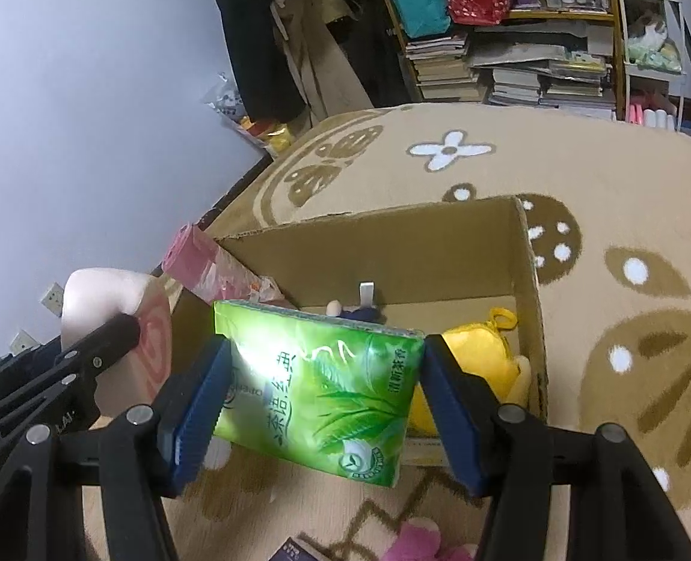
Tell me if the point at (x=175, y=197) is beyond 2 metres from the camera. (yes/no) No.
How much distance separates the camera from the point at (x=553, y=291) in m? ~0.277 metres.
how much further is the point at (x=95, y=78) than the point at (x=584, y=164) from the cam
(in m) ~0.464 metres.
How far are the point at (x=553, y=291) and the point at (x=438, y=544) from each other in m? ~0.213 metres.
